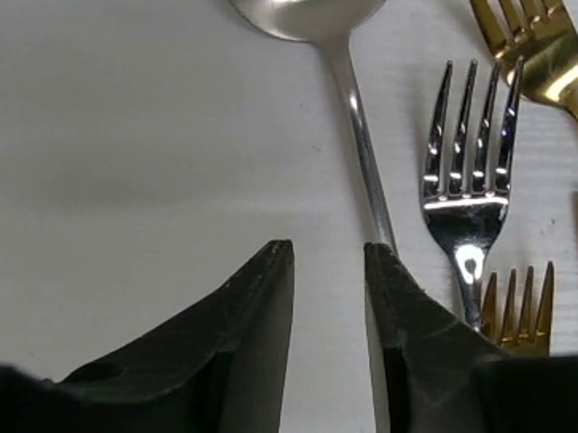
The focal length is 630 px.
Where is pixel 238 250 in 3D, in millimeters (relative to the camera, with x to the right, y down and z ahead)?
(-15, 10, 188)

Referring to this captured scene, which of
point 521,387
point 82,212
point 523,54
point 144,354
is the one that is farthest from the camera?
point 82,212

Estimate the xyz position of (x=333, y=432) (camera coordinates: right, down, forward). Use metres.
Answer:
(0.015, 0.071, 0.209)

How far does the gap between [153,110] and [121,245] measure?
0.137ft

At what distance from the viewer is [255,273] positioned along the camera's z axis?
0.395 ft

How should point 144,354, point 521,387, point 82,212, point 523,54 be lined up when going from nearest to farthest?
point 521,387 → point 144,354 → point 523,54 → point 82,212

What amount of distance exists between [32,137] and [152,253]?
46 millimetres

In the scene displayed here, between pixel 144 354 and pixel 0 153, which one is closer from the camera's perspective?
pixel 144 354

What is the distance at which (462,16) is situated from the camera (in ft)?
0.539

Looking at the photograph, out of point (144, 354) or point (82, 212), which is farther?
point (82, 212)

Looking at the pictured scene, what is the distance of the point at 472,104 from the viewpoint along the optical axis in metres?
0.171

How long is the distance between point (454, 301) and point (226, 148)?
84 mm

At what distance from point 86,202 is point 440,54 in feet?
0.357

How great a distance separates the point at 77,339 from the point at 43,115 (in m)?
0.069

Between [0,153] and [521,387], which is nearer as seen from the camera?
[521,387]

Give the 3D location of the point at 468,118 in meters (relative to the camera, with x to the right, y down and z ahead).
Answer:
(0.051, -0.028, 0.172)

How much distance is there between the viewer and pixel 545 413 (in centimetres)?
3.2

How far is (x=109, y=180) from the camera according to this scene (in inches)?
7.17

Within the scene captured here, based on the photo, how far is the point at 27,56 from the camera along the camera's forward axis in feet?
0.562

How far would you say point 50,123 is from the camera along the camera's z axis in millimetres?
177

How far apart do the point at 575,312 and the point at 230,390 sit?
0.488ft

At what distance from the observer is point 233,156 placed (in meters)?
0.179

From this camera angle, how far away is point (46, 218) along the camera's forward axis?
186mm
